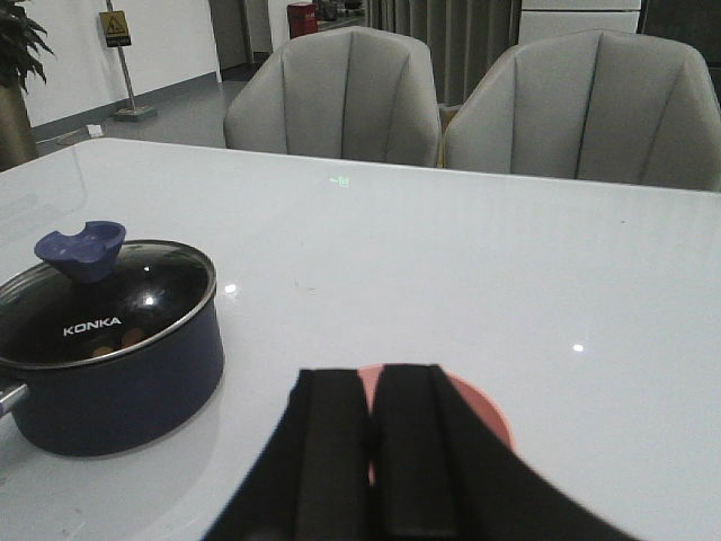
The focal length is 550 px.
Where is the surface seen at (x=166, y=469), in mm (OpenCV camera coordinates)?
(-133, 148, 390)

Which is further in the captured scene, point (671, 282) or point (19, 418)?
point (671, 282)

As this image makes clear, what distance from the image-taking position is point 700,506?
0.35 meters

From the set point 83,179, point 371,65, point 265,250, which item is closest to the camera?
point 265,250

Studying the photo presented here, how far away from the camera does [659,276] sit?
58.8cm

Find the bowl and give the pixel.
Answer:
(486, 410)

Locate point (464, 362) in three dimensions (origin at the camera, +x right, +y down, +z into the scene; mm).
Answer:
(93, 90, 479)

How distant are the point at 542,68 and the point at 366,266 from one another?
676 mm

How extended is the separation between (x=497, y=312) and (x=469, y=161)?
1.958ft

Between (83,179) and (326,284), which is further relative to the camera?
(83,179)

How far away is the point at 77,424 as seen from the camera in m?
0.38

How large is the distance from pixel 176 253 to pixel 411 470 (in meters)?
0.44

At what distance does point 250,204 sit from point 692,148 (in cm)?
72.5

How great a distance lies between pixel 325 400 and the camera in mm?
102

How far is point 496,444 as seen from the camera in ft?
0.28

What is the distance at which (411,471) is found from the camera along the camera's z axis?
0.09 m

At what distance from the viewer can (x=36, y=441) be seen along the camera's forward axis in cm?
40.5

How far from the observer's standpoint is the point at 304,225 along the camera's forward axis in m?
0.73
